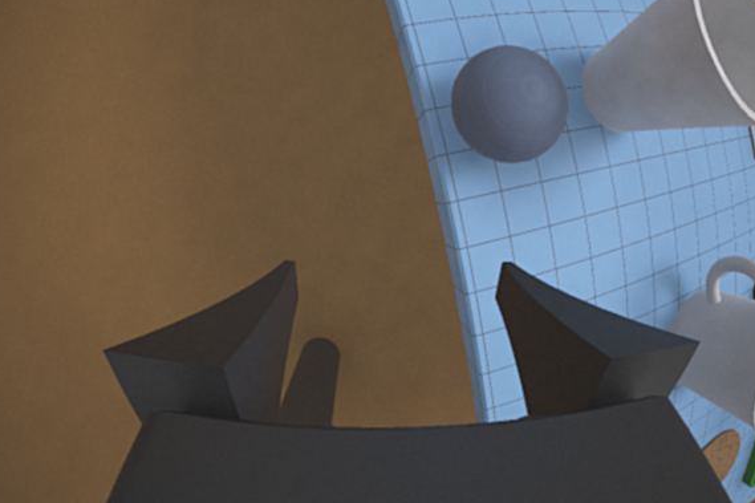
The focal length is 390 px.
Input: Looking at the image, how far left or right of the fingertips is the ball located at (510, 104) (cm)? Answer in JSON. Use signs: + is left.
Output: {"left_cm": -4.7}
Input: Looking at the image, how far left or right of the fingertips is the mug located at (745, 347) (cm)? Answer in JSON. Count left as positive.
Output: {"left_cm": -20.6}
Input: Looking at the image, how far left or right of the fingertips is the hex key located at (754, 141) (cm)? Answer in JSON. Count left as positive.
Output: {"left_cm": -30.3}
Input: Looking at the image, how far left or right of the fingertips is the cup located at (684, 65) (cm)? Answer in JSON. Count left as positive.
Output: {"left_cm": -11.3}
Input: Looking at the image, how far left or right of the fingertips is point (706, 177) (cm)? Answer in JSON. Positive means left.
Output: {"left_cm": -23.2}
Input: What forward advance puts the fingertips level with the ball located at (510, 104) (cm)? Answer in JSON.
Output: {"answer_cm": 4.4}
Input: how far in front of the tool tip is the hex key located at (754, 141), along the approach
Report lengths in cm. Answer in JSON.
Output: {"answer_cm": 10.3}
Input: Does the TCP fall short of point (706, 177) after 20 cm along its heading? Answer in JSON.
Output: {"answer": false}
